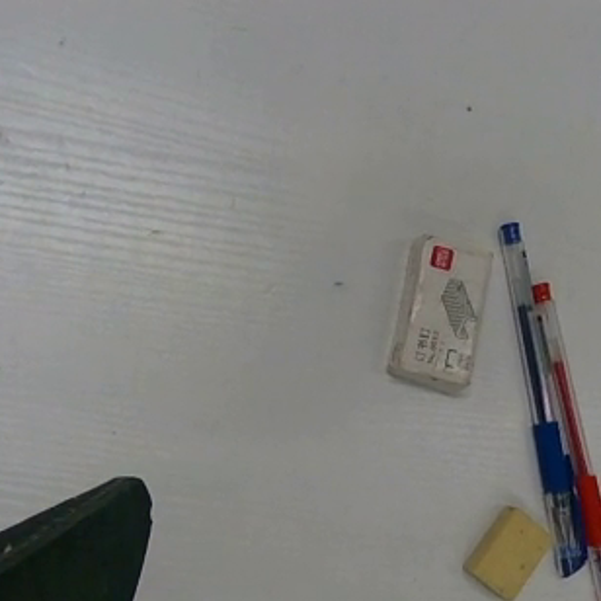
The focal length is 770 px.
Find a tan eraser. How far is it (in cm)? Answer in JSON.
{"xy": [508, 551], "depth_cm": 30.5}
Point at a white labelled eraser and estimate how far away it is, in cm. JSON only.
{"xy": [440, 313], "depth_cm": 29.4}
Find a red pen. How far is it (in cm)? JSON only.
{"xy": [576, 453], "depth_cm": 32.2}
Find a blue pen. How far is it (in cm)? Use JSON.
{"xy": [537, 397], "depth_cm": 31.9}
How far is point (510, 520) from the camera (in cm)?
30.6
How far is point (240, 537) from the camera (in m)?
0.282
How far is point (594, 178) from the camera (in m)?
0.333
